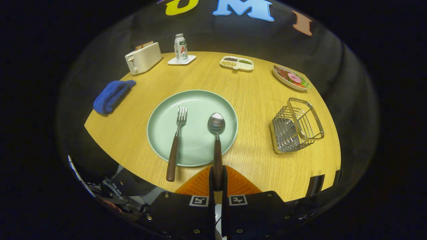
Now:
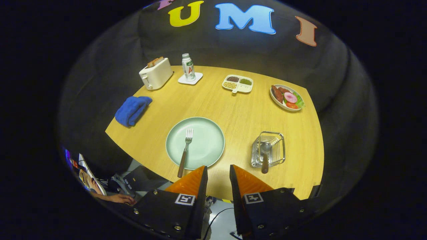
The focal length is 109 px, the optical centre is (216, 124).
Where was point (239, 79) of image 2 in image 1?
[237, 60]
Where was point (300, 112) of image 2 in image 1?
[306, 92]
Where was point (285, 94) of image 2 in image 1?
[289, 74]
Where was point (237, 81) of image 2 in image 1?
[235, 61]
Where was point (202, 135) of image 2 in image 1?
[202, 112]
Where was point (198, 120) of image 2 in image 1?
[194, 94]
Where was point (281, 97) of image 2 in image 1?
[286, 76]
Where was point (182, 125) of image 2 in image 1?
[171, 102]
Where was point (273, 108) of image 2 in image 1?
[280, 86]
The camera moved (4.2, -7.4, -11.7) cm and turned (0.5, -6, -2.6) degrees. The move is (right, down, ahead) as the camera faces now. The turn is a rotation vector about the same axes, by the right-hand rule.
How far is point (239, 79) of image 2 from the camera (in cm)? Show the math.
In image 1: (237, 60)
Lens distortion: too large to triangulate
Depth by eye: about 55.9 cm
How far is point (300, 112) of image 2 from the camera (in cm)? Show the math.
In image 1: (306, 92)
Lens distortion: too large to triangulate
Depth by eye: about 43.2 cm
